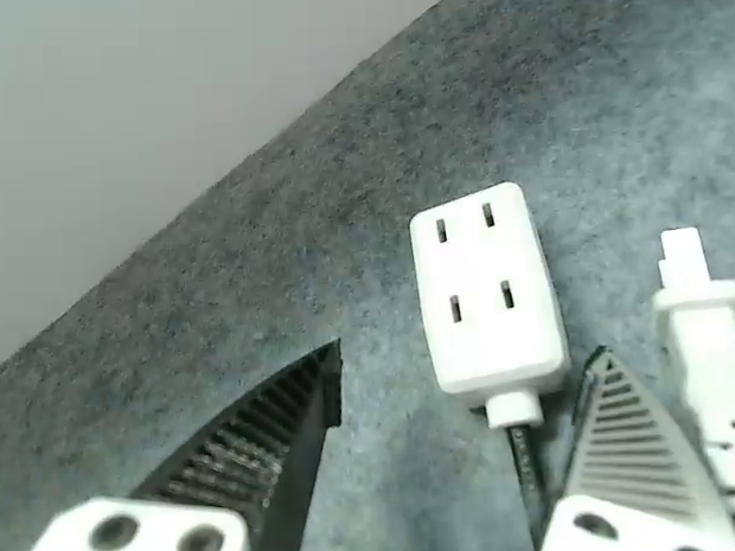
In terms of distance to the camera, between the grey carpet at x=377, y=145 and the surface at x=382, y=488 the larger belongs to the grey carpet at x=377, y=145.
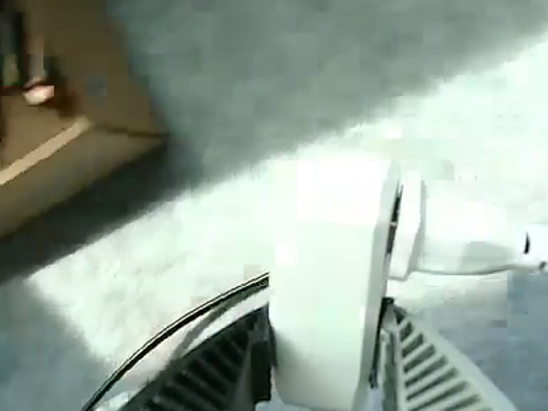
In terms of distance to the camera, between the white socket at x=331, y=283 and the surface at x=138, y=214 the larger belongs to the surface at x=138, y=214.
